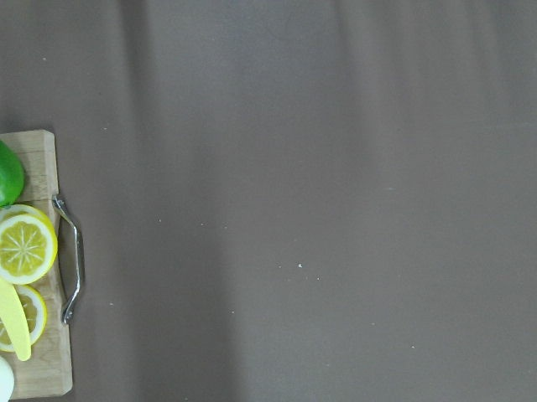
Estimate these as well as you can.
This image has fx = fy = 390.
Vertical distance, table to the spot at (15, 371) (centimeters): 1.7
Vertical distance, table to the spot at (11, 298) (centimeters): 2.5
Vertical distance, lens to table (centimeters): 35.8
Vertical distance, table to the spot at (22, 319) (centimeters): 2.4
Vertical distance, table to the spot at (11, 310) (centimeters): 2.5
